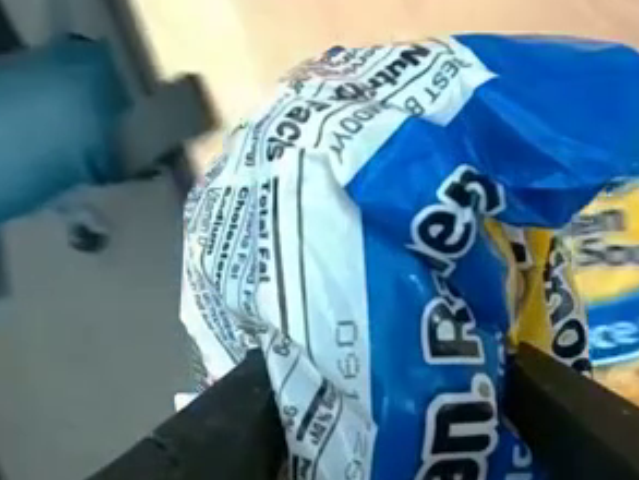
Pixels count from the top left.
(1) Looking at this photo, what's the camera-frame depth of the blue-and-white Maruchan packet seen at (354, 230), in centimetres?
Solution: approx. 7.8 centimetres
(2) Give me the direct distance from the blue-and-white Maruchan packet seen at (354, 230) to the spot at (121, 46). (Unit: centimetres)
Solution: approx. 25.5 centimetres
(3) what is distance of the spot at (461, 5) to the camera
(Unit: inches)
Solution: approx. 9.0 inches
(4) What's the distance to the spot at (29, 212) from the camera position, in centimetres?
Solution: approx. 67.5 centimetres
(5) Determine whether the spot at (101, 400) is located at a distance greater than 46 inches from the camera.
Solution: yes
